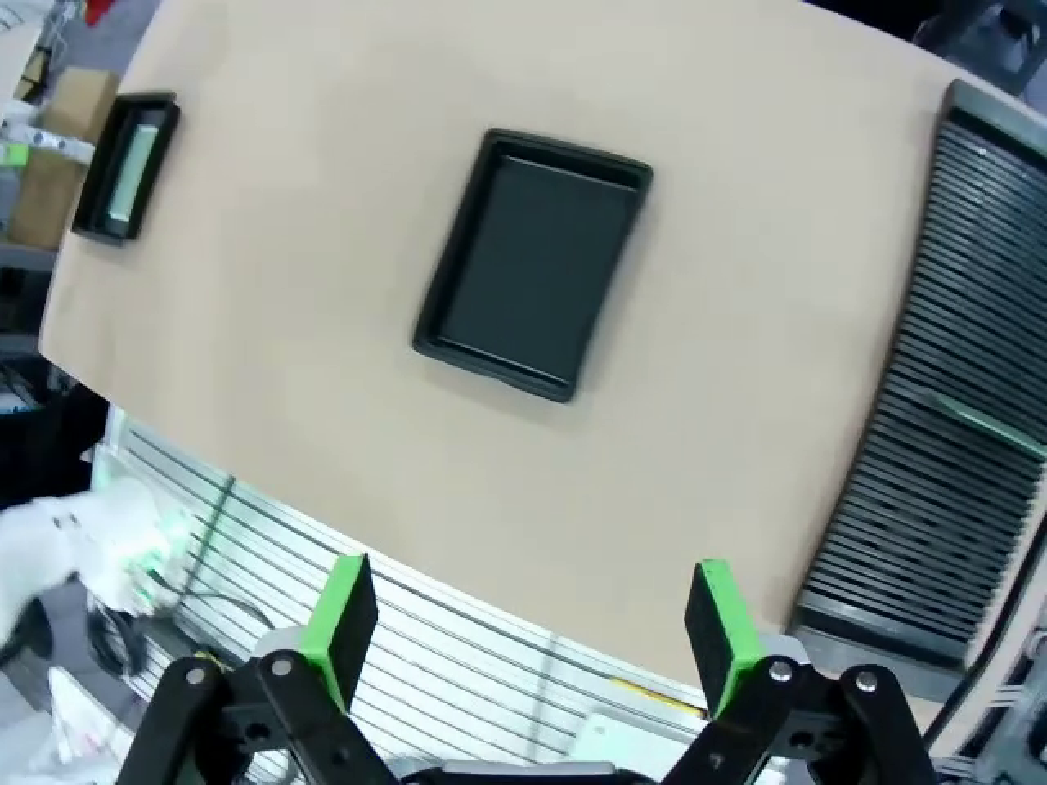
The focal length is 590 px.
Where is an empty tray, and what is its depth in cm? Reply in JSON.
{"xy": [532, 264], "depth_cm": 45.7}
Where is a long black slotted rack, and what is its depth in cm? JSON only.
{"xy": [957, 326], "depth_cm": 36.4}
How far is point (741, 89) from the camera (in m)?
0.413
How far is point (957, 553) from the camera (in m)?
0.367
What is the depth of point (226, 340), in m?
0.528
